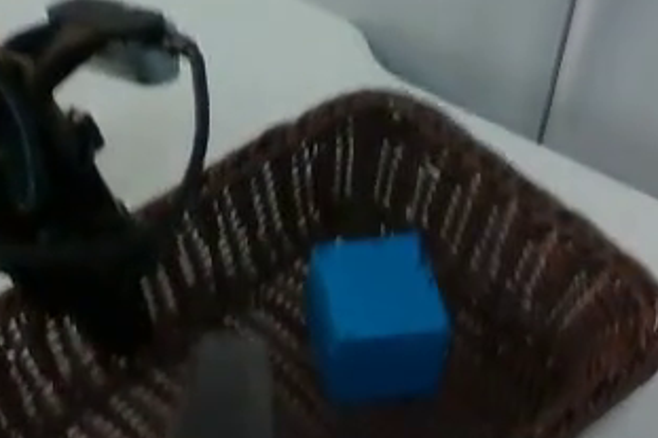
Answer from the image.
Input: How wide is the small blue block at (375, 307) where the fingers would close on it? Reply in plain English.
Output: Close to 6.5cm.
Input: What's the camera depth reading for the small blue block at (375, 307)? Reply in plain English.
Output: It's roughly 58.1cm from the lens.
Input: camera to the basket at (43, 430) distance pls
Reply in plain English.
Output: Approximately 58.0cm.
